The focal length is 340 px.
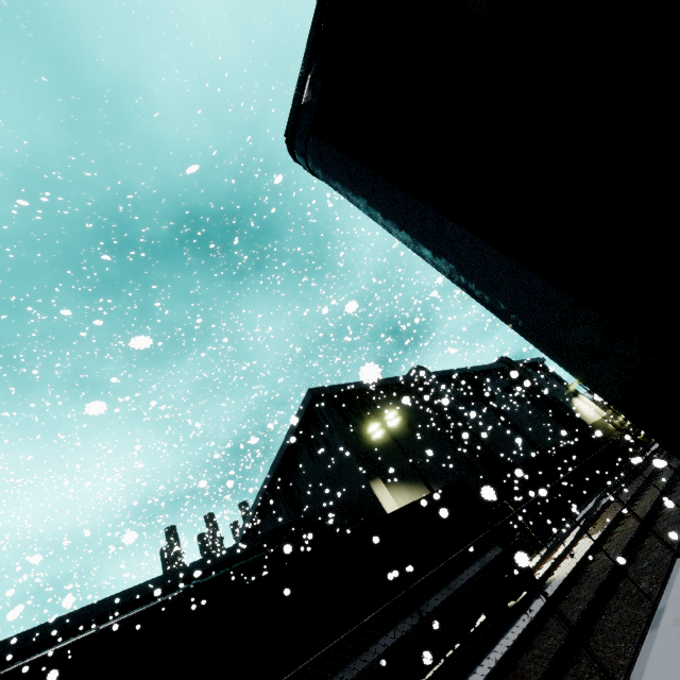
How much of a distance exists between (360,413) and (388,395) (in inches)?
174

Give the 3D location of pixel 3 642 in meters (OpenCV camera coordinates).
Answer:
(-16.60, 14.92, 16.78)

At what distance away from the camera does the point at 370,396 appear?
28.7 metres

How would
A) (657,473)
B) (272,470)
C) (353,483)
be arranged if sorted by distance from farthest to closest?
(272,470) → (353,483) → (657,473)

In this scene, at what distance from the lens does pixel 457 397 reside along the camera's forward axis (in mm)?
34281

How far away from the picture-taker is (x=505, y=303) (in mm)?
906

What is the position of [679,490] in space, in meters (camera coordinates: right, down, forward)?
(10.46, 4.63, 10.48)

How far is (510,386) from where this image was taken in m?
41.3

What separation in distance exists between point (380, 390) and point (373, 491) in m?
10.2

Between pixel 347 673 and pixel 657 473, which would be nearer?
pixel 347 673

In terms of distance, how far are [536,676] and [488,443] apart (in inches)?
907

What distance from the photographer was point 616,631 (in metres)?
5.46

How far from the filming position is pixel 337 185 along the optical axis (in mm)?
1480

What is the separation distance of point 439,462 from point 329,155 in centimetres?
2735

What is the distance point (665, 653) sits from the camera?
443 cm

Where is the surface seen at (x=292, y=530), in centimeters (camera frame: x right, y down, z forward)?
(-369, 1488, 2653)

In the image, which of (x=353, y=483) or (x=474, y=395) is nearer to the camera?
(x=353, y=483)

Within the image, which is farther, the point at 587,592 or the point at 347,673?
the point at 587,592

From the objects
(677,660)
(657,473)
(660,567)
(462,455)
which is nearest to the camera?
(677,660)

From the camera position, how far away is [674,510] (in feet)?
29.9

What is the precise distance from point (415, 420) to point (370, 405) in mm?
4281

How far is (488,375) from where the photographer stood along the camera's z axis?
135 ft

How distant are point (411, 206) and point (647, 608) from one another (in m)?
8.19
